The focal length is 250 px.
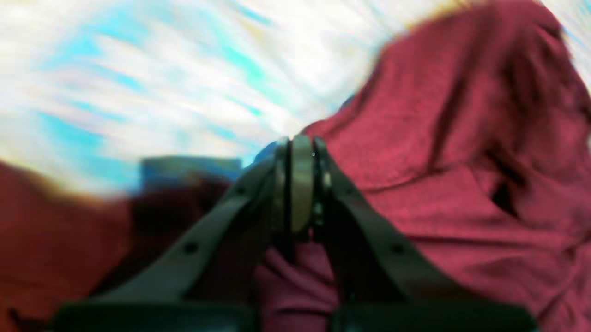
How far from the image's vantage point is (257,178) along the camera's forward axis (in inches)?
3.53

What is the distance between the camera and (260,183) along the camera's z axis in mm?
87

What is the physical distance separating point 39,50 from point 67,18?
0.056 feet

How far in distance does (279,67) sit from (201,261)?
0.340 ft

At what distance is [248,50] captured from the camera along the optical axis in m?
0.124

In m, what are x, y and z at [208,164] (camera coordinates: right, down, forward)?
(-0.042, -0.002, 0.114)

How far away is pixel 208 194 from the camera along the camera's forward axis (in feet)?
0.371

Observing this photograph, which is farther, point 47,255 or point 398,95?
point 398,95

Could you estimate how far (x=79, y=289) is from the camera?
9.7 centimetres

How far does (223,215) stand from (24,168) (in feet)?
0.289

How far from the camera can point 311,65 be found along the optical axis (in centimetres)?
13.6

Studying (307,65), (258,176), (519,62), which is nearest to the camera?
(258,176)

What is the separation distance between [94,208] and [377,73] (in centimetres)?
15.7

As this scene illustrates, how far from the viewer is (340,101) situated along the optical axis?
139mm

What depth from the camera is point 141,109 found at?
0.108m

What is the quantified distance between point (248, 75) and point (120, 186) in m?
0.075

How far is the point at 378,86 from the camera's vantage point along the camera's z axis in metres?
0.148

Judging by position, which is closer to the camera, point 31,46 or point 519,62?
point 31,46

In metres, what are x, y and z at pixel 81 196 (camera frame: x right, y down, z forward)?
(-0.088, 0.011, 0.100)

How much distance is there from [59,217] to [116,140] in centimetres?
3.6

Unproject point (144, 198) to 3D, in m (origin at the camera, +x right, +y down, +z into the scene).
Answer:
(-0.066, 0.013, 0.106)

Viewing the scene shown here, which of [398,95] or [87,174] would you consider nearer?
[87,174]

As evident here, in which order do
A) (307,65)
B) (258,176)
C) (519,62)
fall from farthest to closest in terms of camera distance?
(519,62) → (307,65) → (258,176)
